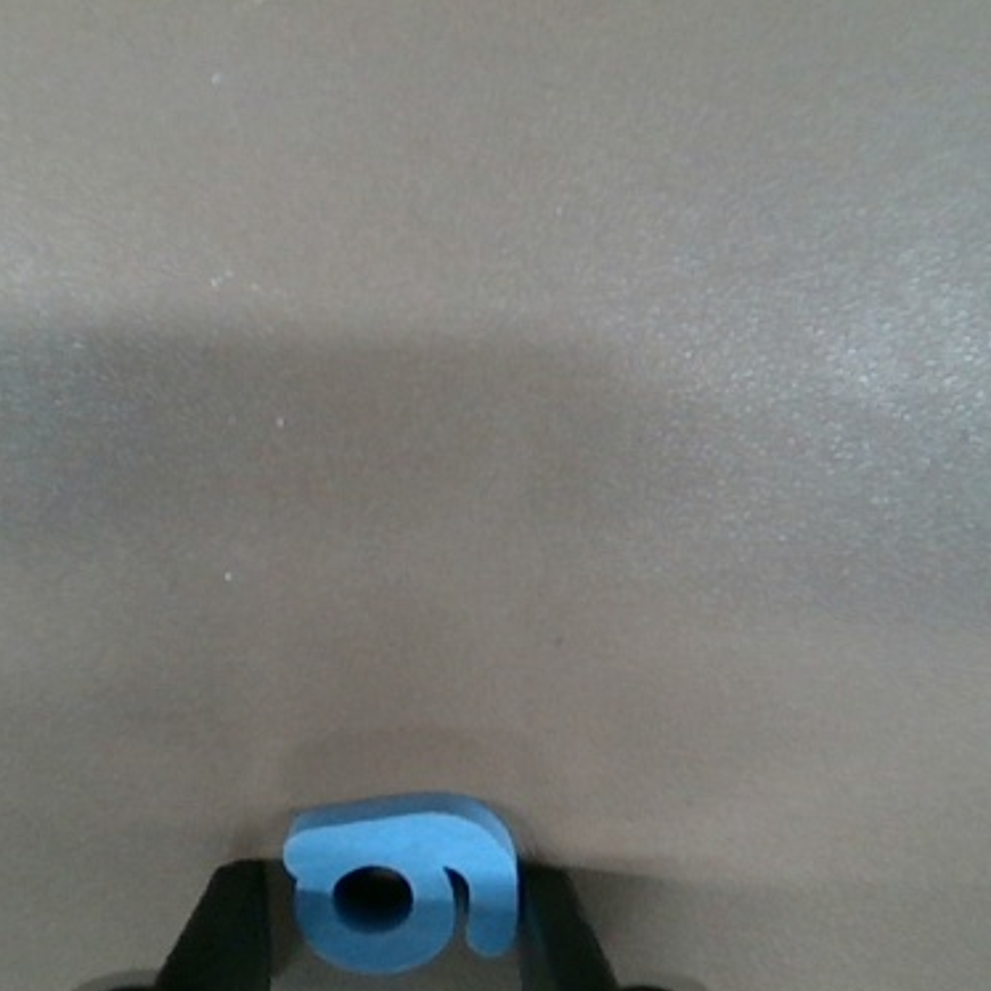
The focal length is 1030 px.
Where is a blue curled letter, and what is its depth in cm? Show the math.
Position in the image: (427, 838)
Endpoints: (294, 902), (516, 862)
Size in the image = √((516 − 294)² + (902 − 862)²) = 226 px
Real size ≈ 3.2 cm
Depth = focal length × real size ÷ size in the image = 1030 × 3.2 ÷ 226 = 14.6 cm
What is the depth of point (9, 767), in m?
0.154
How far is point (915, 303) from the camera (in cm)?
13.8
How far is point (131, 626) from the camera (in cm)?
15.0
